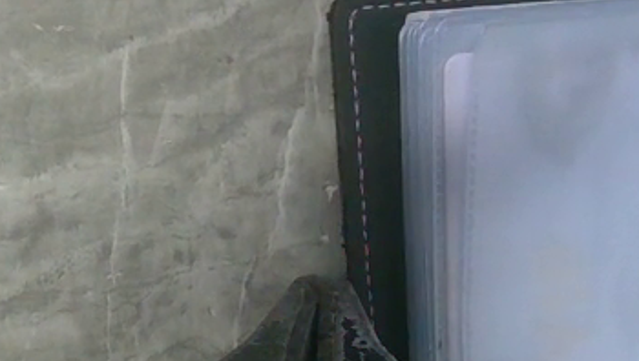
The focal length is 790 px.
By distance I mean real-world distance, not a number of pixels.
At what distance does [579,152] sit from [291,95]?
53 mm

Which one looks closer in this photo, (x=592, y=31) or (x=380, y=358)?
(x=380, y=358)

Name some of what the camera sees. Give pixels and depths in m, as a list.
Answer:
- open card holder (371, 108): 0.141 m

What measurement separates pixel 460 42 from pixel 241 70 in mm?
38

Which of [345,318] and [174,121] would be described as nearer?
[345,318]

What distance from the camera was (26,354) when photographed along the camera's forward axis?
143mm

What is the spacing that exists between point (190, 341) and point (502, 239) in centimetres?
6.1

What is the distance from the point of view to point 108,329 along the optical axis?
0.145m

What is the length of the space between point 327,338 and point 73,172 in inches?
2.19

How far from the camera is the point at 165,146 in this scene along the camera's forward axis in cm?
13.9

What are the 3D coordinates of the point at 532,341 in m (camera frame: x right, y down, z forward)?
(0.041, 0.031, 0.148)

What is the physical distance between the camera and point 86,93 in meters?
0.134

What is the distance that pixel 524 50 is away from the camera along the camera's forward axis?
134mm

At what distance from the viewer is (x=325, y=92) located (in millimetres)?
143

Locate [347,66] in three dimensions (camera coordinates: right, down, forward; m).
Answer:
(0.005, -0.020, 0.140)

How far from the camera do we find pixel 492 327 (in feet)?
0.477

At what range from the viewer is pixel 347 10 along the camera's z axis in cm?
13.8

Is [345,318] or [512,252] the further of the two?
[512,252]
